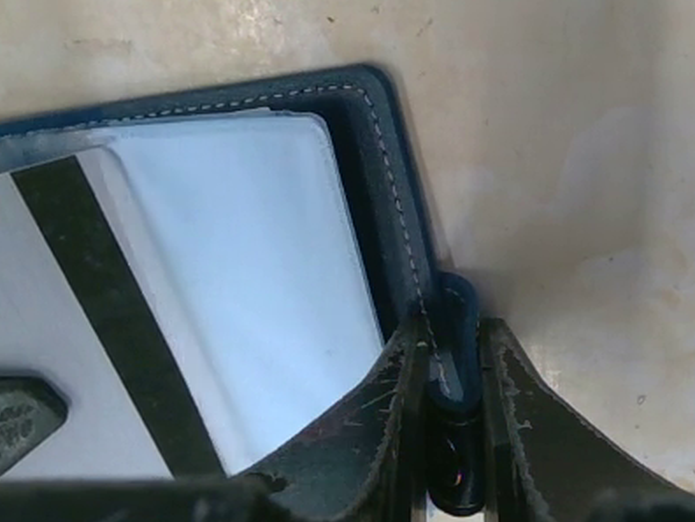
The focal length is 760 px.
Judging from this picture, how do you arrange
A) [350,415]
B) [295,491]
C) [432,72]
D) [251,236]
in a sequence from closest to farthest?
[295,491]
[350,415]
[432,72]
[251,236]

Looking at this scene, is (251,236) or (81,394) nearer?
(251,236)

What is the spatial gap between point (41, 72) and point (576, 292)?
0.112 m

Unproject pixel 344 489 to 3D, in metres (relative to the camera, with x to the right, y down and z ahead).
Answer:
(0.000, 0.021, 0.073)

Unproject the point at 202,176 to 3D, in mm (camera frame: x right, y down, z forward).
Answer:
(-27, -16, 151)

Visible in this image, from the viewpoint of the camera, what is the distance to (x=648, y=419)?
14.6cm

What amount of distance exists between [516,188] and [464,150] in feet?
0.038

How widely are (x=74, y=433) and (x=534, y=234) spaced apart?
0.123 metres

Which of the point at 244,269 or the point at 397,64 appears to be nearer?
the point at 397,64

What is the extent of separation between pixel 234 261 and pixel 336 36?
2.03 inches

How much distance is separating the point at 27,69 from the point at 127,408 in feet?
0.256

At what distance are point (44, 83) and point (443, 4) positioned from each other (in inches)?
3.29

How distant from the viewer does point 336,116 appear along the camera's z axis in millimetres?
135

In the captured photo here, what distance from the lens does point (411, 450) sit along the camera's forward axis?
0.278ft

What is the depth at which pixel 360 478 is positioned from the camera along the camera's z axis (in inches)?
2.98

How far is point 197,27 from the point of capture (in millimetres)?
139

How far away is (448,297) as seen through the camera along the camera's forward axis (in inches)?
5.66

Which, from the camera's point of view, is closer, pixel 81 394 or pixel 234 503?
pixel 234 503

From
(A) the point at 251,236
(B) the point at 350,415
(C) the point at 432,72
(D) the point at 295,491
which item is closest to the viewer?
(D) the point at 295,491

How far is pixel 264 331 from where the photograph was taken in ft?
0.539

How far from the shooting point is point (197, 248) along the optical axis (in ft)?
0.527

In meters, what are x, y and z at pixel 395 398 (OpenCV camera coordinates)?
(0.007, 0.018, 0.102)

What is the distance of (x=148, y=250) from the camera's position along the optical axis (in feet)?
0.545
